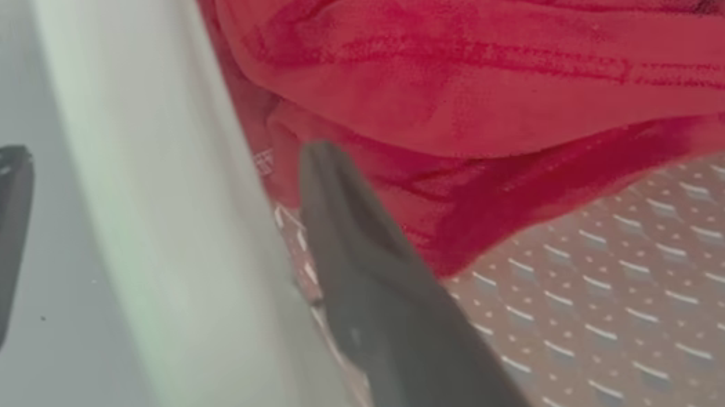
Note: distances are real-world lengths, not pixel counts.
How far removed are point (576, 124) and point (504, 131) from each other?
0.019 metres

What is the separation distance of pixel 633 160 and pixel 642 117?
0.023 metres

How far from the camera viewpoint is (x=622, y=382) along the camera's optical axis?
223 millimetres

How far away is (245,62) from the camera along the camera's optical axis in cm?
20.8

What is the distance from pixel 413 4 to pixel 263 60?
48 mm

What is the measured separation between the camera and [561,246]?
0.264 m

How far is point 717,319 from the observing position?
236 millimetres

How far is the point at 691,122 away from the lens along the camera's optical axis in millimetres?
228

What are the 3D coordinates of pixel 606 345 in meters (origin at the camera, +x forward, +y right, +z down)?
(0.233, 0.071, 0.042)

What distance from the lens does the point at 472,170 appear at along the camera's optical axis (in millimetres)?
244

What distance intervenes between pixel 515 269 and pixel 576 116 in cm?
6.9

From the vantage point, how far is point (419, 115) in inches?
8.11

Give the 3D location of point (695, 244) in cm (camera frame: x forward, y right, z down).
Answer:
(25.8, 10.7, 1.2)

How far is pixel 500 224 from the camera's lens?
9.64 inches

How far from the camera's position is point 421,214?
0.809 ft

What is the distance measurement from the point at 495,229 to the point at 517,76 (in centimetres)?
6.1

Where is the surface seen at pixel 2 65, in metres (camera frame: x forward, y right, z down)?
(0.210, -0.122, -0.046)

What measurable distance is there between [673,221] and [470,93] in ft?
0.341
